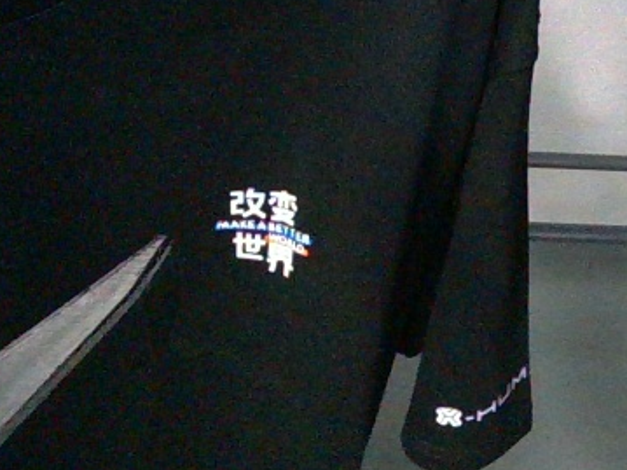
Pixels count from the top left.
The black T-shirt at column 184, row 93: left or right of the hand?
left
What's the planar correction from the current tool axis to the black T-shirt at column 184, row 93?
0.097 m left / 0.063 m down
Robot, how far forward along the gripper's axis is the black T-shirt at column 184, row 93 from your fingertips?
0.184 m
